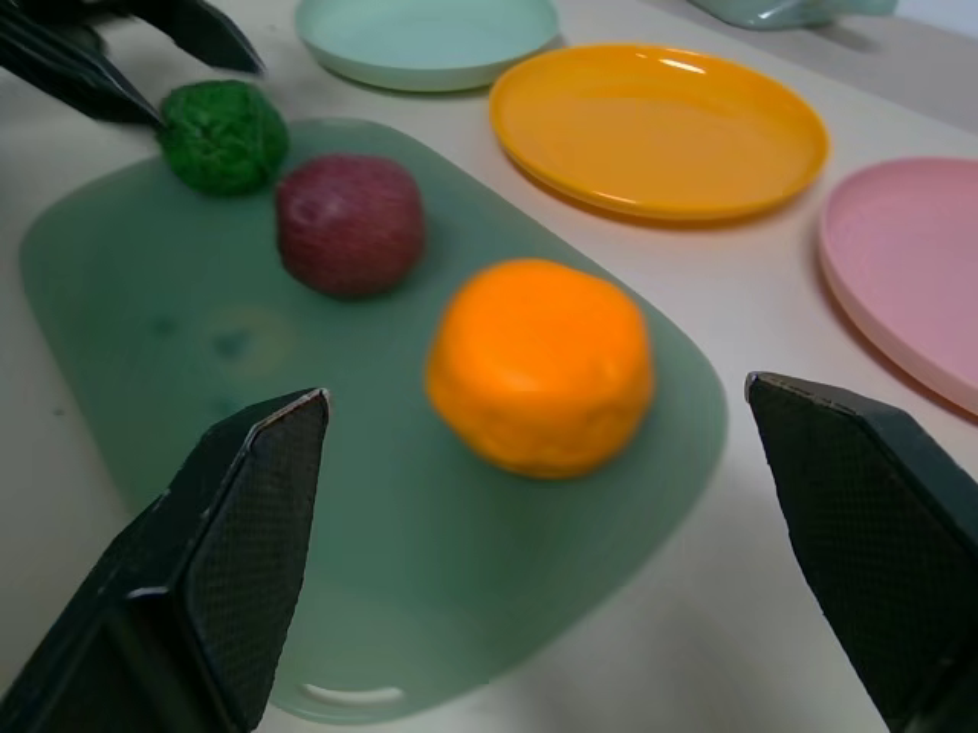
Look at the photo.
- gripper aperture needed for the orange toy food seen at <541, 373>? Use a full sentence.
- From the image, the width of the orange toy food seen at <541, 373> is estimated at 68 mm.
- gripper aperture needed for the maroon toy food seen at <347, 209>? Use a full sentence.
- From the image, the width of the maroon toy food seen at <347, 209> is estimated at 58 mm.
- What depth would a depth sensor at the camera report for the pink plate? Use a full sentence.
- In camera coordinates, the pink plate has a depth of 312 mm.
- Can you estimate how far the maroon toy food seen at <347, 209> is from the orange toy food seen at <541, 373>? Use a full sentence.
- The straight-line distance between the orange toy food seen at <541, 373> and the maroon toy food seen at <347, 209> is 108 mm.
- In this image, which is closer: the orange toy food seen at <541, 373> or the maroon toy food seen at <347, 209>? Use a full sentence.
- Between the orange toy food seen at <541, 373> and the maroon toy food seen at <347, 209>, the one closer to the camera is the orange toy food.
